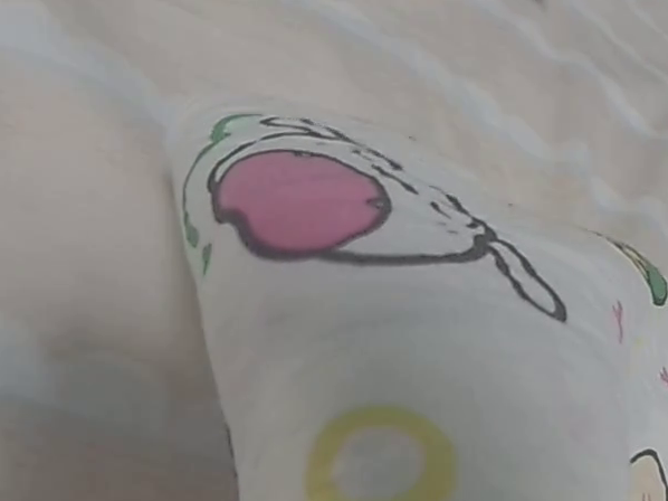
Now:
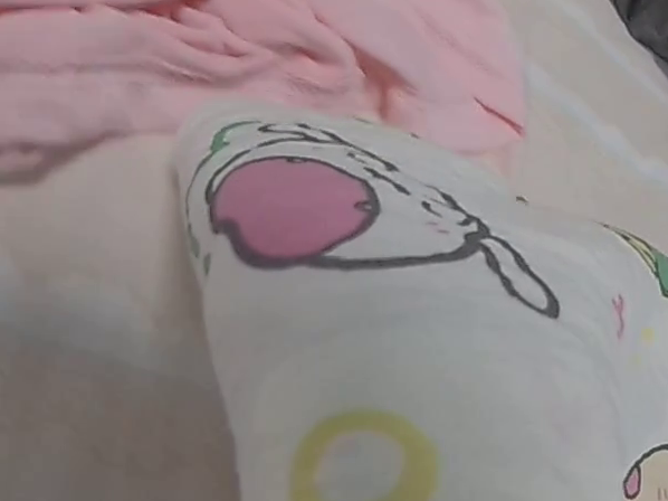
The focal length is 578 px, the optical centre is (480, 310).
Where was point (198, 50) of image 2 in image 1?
out of view
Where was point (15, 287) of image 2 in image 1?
moved
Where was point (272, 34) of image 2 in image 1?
out of view
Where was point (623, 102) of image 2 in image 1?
out of view
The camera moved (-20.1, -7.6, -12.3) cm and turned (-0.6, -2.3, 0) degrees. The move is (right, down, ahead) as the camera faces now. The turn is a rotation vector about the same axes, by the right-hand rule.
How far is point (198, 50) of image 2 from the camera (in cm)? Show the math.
In image 1: out of view, so can't triangulate
Depth ≈ 12.0 cm
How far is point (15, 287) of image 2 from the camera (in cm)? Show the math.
In image 1: it moved, so can't triangulate
Depth ≈ 9.7 cm
